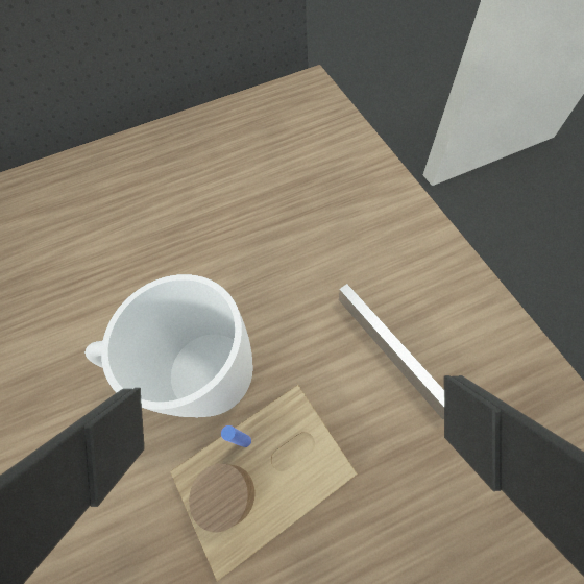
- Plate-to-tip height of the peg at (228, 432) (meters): 0.055
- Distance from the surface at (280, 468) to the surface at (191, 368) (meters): 0.110
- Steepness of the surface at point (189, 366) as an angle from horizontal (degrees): 0
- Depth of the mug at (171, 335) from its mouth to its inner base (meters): 0.085
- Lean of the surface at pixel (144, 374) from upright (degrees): 6
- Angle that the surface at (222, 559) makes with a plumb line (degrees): 90
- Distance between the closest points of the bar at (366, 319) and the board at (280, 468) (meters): 0.076
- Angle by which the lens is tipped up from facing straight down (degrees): 28
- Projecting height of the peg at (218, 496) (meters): 0.027
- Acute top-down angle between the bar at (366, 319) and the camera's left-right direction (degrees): 55
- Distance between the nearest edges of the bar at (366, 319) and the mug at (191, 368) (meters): 0.089
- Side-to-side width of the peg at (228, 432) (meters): 0.008
